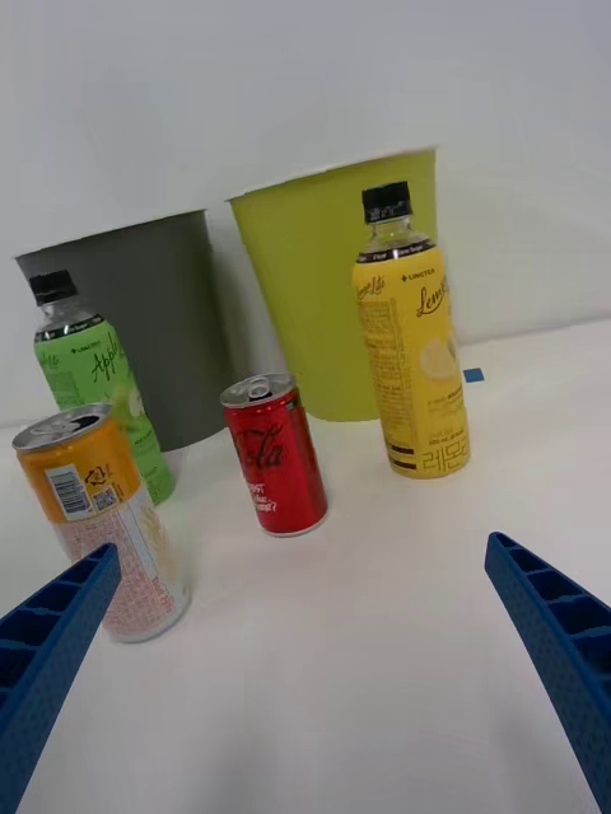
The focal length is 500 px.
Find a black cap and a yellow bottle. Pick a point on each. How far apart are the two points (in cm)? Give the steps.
Black cap: at (387, 201), depth ~ 31.4 cm
Yellow bottle: at (401, 289), depth ~ 31.6 cm
Offset in the image plane ~ 5.6 cm
Depth offset = 31.6 - 31.4 = 0.2 cm
Straight-line distance = sqrt(offset in the image plane**2 + depth offset**2) = sqrt(5.6**2 + 0.2**2) = 5.6 cm
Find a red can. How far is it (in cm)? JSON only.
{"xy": [270, 430], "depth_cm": 31.7}
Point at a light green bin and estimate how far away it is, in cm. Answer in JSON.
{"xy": [304, 249], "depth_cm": 42.6}
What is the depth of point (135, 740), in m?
0.233
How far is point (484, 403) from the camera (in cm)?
46.6
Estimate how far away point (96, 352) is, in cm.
38.9
